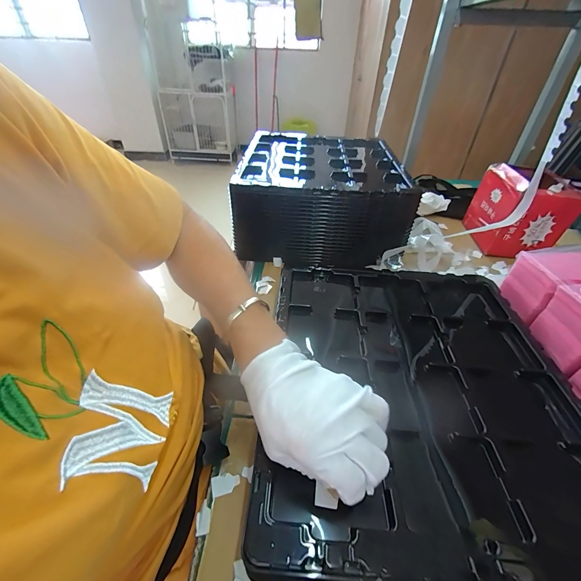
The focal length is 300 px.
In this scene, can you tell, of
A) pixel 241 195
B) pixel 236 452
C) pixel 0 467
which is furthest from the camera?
pixel 241 195

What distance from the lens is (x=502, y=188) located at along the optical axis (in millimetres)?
576

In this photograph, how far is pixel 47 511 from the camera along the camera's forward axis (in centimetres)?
14.3

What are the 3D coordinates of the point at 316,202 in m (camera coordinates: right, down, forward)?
(0.044, -0.150, 0.506)

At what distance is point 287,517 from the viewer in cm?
25.4

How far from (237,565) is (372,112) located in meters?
2.811

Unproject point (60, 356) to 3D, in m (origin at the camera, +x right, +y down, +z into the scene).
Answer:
(-0.138, 0.040, 0.177)

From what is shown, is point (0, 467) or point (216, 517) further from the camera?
point (216, 517)

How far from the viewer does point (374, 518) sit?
25.6 centimetres

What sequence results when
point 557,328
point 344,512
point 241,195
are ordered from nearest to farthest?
point 344,512
point 557,328
point 241,195

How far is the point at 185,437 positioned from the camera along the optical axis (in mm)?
263

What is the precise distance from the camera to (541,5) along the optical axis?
2.001 feet

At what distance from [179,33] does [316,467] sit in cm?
291.5

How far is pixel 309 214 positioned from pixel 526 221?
0.403 metres

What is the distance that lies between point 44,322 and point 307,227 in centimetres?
43.4

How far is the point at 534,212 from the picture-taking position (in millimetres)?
535

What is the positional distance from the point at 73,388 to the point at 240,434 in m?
0.195

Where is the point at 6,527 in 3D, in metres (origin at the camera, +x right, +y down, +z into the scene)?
(-0.124, 0.103, 0.129)

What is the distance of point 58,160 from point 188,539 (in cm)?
35.4

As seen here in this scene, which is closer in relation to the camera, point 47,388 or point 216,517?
point 47,388

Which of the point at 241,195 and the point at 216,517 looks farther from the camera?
the point at 241,195

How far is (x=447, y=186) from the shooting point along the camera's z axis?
0.776m

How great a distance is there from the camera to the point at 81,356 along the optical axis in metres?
0.187
